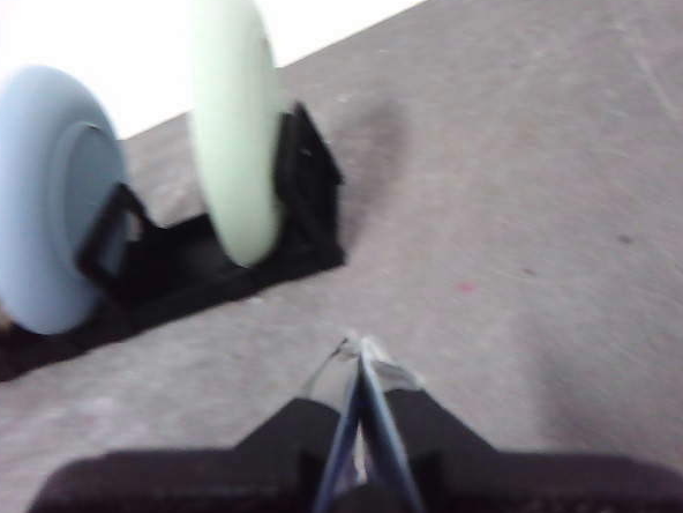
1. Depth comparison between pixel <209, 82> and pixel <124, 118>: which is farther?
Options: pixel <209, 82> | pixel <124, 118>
pixel <124, 118>
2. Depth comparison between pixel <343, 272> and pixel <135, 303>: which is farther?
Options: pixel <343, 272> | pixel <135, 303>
pixel <135, 303>
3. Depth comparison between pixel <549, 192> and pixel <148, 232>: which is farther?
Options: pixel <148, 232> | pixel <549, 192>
pixel <148, 232>
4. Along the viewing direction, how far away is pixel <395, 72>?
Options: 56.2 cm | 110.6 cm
56.2 cm
